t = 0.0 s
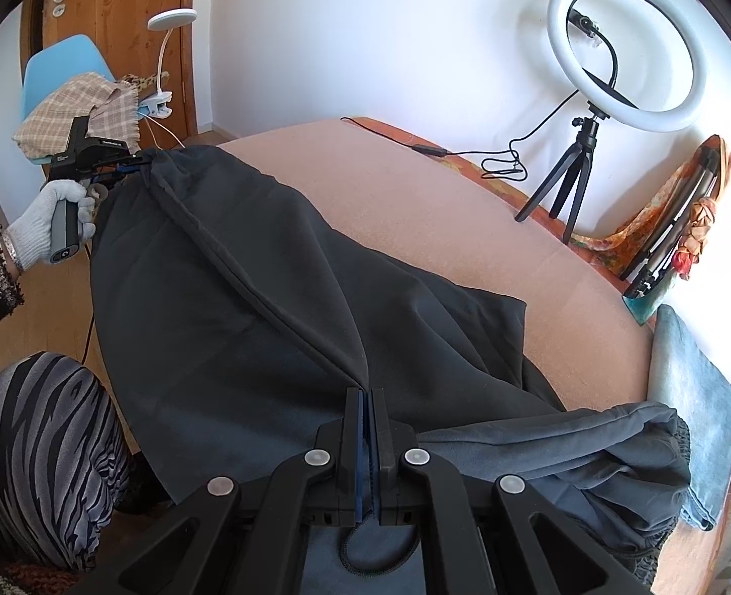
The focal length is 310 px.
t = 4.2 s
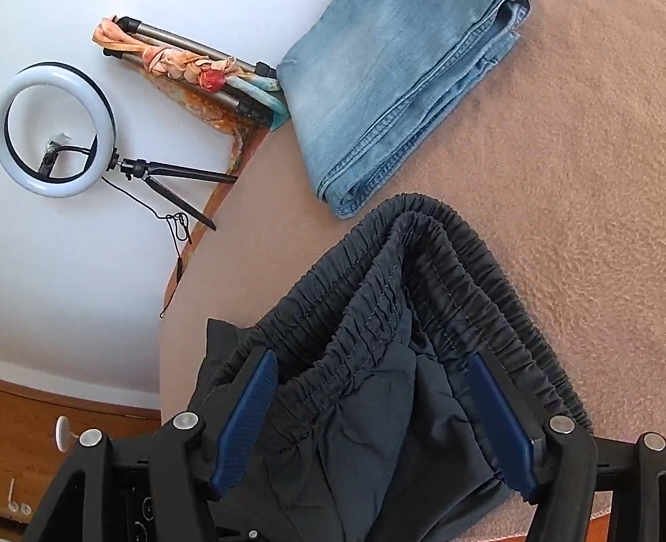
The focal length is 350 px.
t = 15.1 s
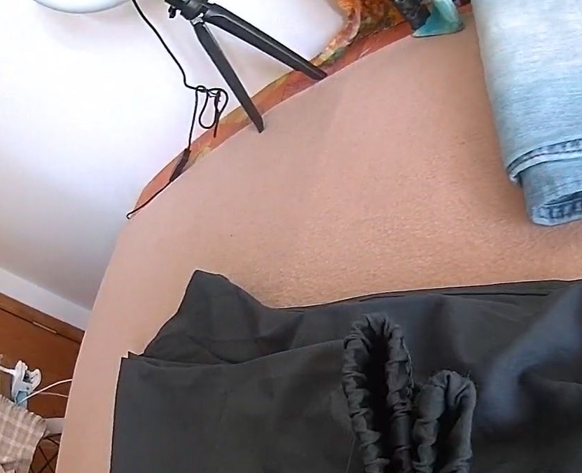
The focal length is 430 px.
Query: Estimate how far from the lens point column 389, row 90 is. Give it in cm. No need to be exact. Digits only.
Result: 35
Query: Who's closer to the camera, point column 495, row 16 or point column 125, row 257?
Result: point column 495, row 16
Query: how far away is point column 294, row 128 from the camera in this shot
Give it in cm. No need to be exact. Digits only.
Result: 44
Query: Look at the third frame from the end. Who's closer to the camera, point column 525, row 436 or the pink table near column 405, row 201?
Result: point column 525, row 436
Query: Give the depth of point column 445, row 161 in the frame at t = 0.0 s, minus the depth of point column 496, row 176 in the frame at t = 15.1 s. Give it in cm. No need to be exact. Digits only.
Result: 28
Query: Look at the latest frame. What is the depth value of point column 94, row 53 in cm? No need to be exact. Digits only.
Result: 59
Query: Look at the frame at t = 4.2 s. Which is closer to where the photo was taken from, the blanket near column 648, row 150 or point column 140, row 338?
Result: blanket near column 648, row 150
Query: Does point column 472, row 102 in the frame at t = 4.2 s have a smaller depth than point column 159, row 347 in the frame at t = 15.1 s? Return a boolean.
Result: true
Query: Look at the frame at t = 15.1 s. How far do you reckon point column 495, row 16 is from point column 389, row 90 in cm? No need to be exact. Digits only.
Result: 12
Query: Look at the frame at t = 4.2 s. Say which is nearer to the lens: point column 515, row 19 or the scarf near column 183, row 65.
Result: point column 515, row 19
